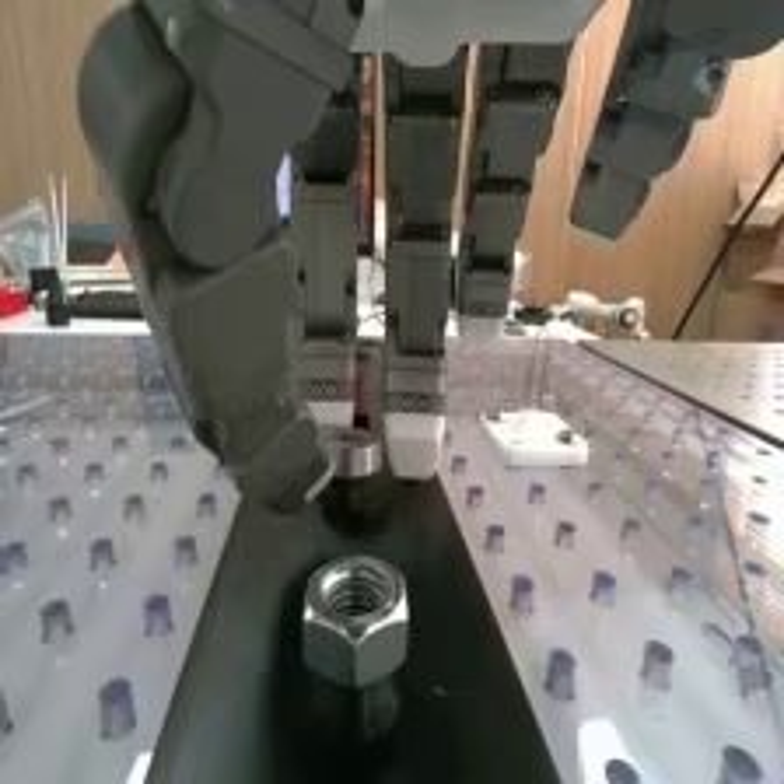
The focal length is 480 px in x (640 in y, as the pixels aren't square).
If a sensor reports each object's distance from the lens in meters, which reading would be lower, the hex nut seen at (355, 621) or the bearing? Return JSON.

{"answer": "the hex nut"}

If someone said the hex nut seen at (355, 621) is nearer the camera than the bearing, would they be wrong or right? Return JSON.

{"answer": "right"}

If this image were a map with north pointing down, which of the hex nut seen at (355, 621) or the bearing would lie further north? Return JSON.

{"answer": "the hex nut"}

